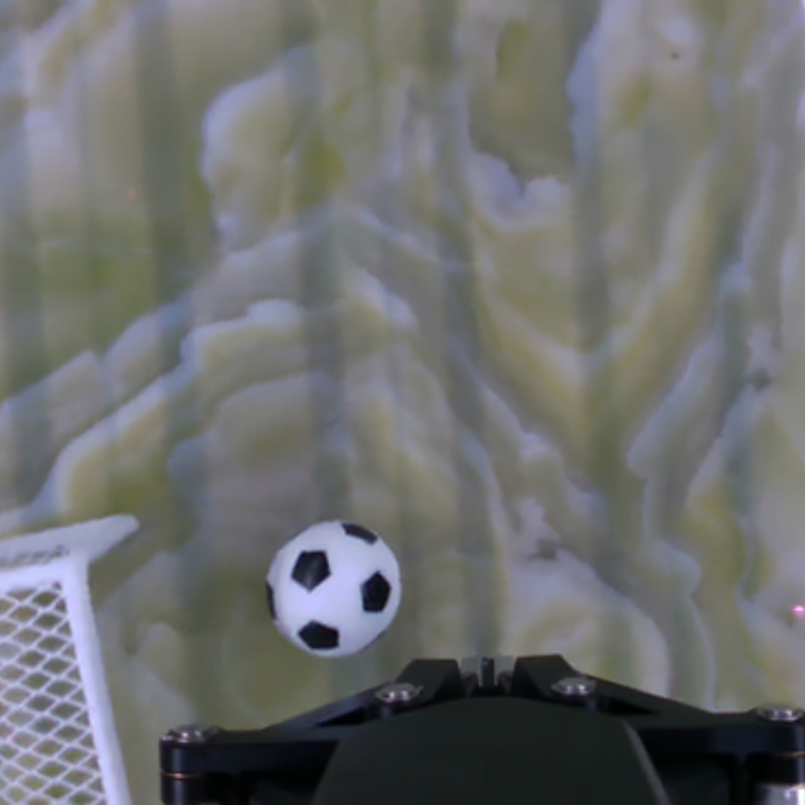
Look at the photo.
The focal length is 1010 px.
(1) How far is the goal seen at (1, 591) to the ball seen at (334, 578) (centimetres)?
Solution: I'd say 7.6 cm.
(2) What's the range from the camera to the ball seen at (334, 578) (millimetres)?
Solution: Roughly 258 mm from the viewpoint.
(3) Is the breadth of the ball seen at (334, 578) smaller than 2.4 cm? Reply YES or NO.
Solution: NO.
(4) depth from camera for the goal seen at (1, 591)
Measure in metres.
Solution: 0.224 m, roughly.
